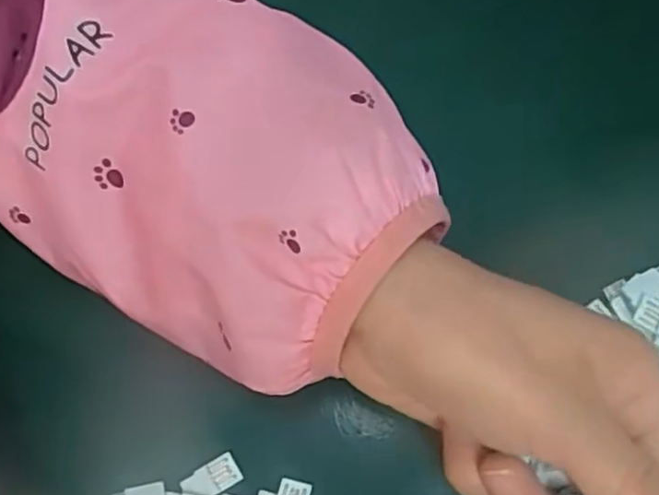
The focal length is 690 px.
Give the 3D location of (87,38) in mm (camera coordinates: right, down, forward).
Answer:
(-70, -60, 208)

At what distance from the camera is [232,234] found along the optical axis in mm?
183

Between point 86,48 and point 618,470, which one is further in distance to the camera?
point 86,48

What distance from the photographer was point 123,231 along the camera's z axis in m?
0.22

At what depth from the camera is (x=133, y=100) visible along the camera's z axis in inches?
7.90

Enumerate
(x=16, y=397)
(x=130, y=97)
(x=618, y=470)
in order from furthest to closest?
(x=16, y=397) > (x=130, y=97) > (x=618, y=470)

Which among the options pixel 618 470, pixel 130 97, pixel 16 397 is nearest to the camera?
pixel 618 470

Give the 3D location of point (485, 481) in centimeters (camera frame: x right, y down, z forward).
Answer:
(4.7, 7.1, 20.4)

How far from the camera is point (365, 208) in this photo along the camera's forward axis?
186mm

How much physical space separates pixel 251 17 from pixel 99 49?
45 millimetres

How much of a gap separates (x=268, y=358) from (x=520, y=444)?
0.07m

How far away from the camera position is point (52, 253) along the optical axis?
24.6cm

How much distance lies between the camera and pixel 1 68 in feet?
0.75

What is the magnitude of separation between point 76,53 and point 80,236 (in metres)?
0.06

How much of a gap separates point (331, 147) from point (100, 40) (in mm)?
77

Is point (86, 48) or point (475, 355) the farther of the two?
point (86, 48)

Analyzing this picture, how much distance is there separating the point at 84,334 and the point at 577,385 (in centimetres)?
22.5

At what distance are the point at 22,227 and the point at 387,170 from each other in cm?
13.3

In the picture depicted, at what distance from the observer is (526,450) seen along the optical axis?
184 millimetres

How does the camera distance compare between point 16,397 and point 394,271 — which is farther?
point 16,397

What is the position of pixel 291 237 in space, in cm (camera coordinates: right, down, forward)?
(-1.0, -0.2, 18.2)

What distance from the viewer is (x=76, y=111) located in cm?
20.6

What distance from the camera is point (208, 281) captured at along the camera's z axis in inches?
7.63
